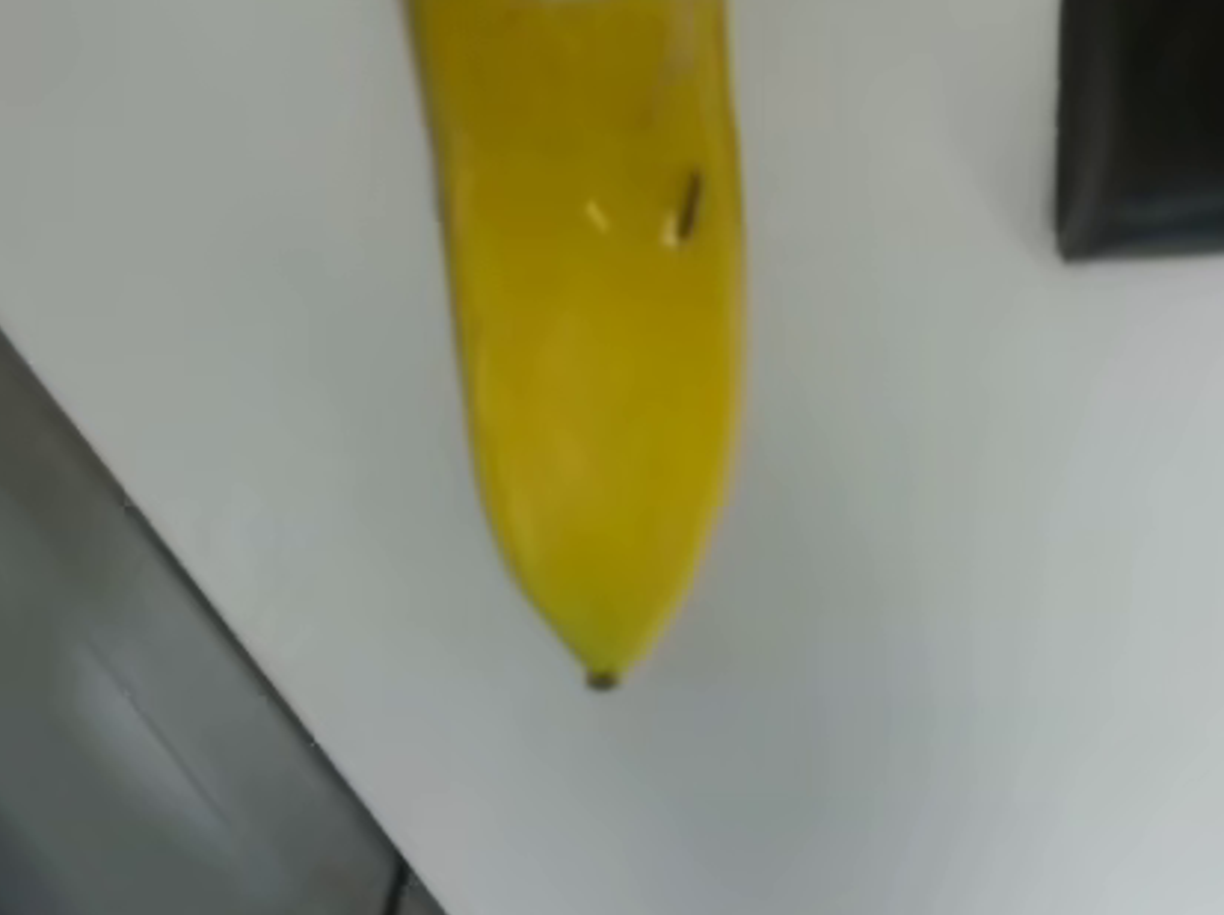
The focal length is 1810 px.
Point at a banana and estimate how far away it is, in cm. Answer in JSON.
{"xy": [591, 253], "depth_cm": 34.2}
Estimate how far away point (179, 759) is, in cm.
50.2
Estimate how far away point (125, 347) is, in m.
0.368
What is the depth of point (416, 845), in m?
0.381
